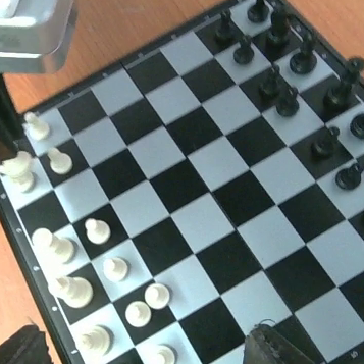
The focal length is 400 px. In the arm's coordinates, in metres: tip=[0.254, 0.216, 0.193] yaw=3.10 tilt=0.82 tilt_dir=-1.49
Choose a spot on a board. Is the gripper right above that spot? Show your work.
Board: pixel (207, 223)
Where the gripper would land: (180, 353)
Error right in the image ~ 0.021 m
Error up in the image ~ 0.083 m
Image right, in the arm's axes = (cos(yaw), sin(yaw)) = (cos(3.10), sin(3.10)) = (-0.999, 0.042)
Image up, in the arm's axes = (-sin(yaw), cos(yaw)) = (-0.042, -0.999)
Move = error right * image right + error up * image up = 0.021 * (-0.999, 0.042) + 0.083 * (-0.042, -0.999) = (-0.024, -0.082) m
Goal = tip + move = (0.254, 0.216) + (-0.024, -0.082) = (0.230, 0.134) m
Length of the move = sqrt((-0.024)**2 + (-0.082)**2) = 0.085 m
Lined up (within 0.02 m)? 0.085 >= 0.02, so no
